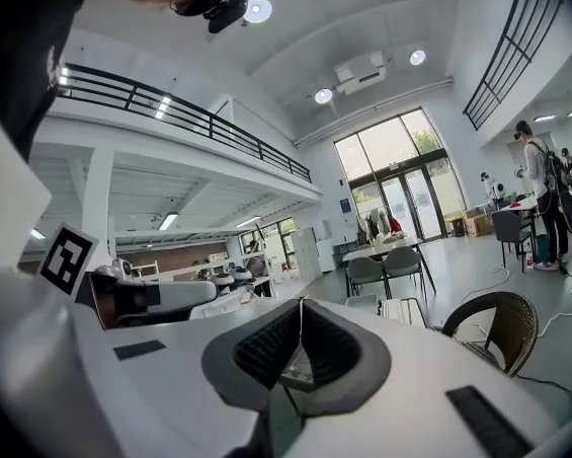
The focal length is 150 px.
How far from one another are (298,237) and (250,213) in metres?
1.86

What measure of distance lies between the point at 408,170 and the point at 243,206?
17.257 feet

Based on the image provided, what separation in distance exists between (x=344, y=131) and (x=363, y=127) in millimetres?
711

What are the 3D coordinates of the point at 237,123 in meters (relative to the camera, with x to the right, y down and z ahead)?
(-1.275, -2.649, 3.390)

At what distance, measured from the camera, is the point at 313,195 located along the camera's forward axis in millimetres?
4799

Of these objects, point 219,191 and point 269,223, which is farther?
point 269,223

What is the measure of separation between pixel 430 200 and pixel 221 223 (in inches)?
275.98

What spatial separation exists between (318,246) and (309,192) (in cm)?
182.5

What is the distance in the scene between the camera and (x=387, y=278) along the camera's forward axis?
67.10 inches

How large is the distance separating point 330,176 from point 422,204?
317.1cm

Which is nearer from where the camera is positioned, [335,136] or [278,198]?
[278,198]

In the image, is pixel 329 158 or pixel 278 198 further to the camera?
pixel 329 158

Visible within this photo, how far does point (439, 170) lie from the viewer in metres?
3.14

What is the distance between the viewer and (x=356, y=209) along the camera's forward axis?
186.15 inches

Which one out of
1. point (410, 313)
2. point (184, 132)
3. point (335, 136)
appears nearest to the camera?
point (410, 313)

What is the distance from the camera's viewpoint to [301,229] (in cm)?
588.5

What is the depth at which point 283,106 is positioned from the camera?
4445 mm

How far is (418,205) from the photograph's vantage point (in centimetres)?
365.2

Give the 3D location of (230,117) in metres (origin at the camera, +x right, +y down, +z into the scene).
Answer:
(-1.362, -2.609, 3.088)

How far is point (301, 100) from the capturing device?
14.057 ft

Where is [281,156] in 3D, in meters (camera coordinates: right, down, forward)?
(-0.149, -2.197, 4.430)

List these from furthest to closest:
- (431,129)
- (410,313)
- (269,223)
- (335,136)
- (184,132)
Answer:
(269,223)
(335,136)
(431,129)
(184,132)
(410,313)

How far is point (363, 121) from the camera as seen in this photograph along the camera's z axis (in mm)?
4271
